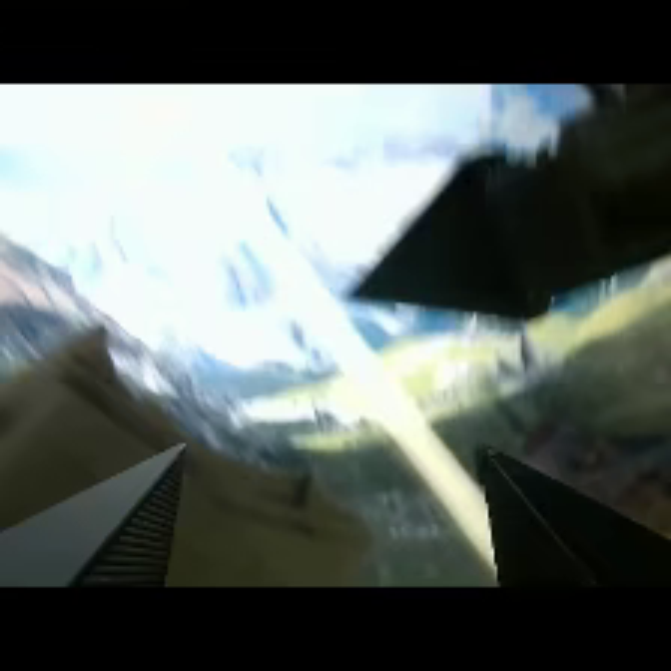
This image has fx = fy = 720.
The actual distance between the surface at 435,160 and the surface at 103,381 is close to 37 cm.
Of the surface at 399,456 and the surface at 579,384, the shallower in depth is the surface at 399,456.
The camera sees the surface at 435,160 at a depth of 62 cm.
By my estimate, the surface at 381,348 is 49 cm from the camera.
